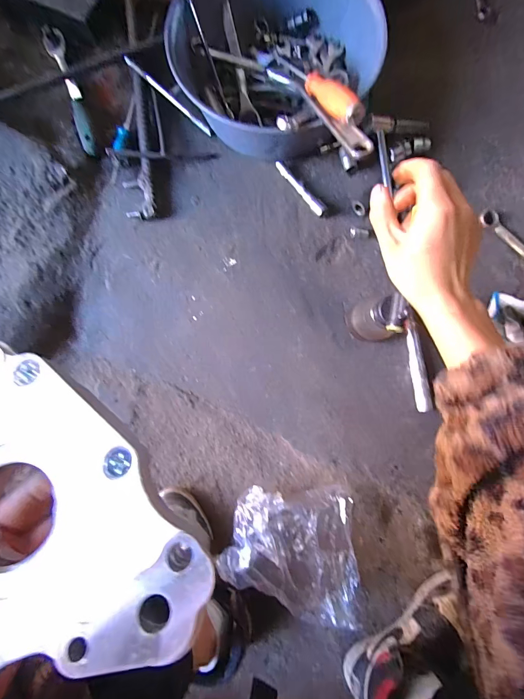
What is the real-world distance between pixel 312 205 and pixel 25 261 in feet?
1.66

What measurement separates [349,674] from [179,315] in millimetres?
650

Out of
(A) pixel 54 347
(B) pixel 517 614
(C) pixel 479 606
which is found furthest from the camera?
(A) pixel 54 347

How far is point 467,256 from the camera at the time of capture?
30.0cm

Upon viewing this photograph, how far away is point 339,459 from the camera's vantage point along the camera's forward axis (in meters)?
0.60

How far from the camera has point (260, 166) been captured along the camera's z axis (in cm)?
59.6

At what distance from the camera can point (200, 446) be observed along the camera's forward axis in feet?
2.06

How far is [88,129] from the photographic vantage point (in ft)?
1.95

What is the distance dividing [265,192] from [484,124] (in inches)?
16.12

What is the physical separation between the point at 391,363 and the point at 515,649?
39.0cm

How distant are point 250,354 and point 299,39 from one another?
1.853ft

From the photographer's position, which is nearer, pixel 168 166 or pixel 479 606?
pixel 479 606

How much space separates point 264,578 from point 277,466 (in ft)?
0.56

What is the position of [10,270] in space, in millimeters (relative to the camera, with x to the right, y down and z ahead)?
(-435, -137, 588)

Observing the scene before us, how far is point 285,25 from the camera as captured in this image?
1.965ft

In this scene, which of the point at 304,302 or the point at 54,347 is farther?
the point at 54,347

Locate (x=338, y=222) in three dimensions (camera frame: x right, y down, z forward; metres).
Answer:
(0.133, -0.222, 0.595)

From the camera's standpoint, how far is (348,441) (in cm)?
59.8

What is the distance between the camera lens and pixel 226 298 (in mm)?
589

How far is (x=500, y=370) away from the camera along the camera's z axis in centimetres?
24.7

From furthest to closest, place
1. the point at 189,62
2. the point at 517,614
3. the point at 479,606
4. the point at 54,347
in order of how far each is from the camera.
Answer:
the point at 54,347, the point at 189,62, the point at 479,606, the point at 517,614

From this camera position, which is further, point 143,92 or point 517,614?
point 143,92

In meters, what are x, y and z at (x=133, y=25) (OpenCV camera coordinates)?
(-0.234, -0.588, 0.618)
